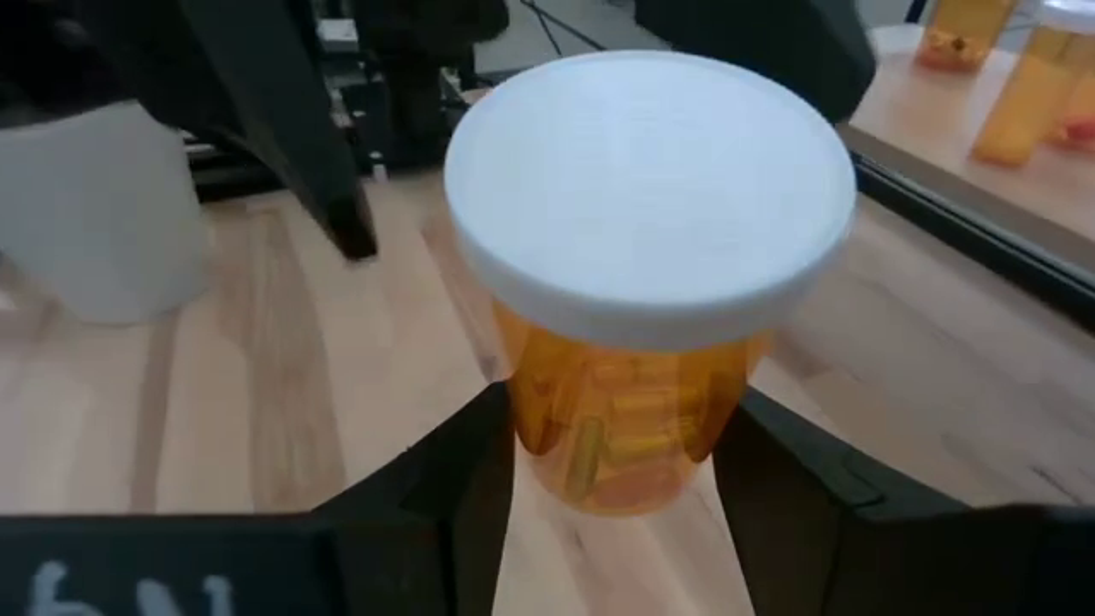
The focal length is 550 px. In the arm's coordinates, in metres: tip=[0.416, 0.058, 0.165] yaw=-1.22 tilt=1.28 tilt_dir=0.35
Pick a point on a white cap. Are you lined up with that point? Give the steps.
White cap: at (652, 178)
Where the gripper would land if lowered vertically: (605, 402)
Gap right in the picture: about 0.001 m
Gap up in the picture: about -0.017 m (measured in the arm's xy plane; from this camera angle, the point appears above the landing spot)
Picture right, in the arm's axes = (cos(yaw), sin(yaw)) = (cos(-1.22), sin(-1.22)) = (0.344, -0.939)
Picture up, in the arm's axes = (-sin(yaw), cos(yaw)) = (0.939, 0.344)
Move = gap right * picture right + gap up * picture up = 0.001 * (0.344, -0.939) + (-0.017) * (0.939, 0.344) = (-0.016, -0.007) m
Goal = tip + move = (0.416, 0.058) + (-0.016, -0.007) = (0.400, 0.051) m
Length of the move = sqrt((-0.016)^2 + (-0.007)^2) = 0.017 m
Lined up (within 0.02 m)? 0.017 < 0.02, so yes
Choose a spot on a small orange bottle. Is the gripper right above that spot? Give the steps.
Small orange bottle: at (1054, 62)
Where the gripper would land if lowered vertically: (605, 402)
Gap right in the picture: about 0.194 m
Gap up in the picture: about 0.160 m
Picture right, in the arm's axes = (cos(yaw), sin(yaw)) = (cos(-1.22), sin(-1.22)) = (0.344, -0.939)
Picture up, in the arm's axes = (-sin(yaw), cos(yaw)) = (0.939, 0.344)
Move = gap right * picture right + gap up * picture up = 0.194 * (0.344, -0.939) + 0.160 * (0.939, 0.344) = (0.217, -0.127) m
Goal = tip + move = (0.416, 0.058) + (0.217, -0.127) = (0.633, -0.069) m
Length of the move = sqrt(0.217^2 + (-0.127)^2) = 0.251 m
Lined up (within 0.02 m)? 0.251 >= 0.02, so no
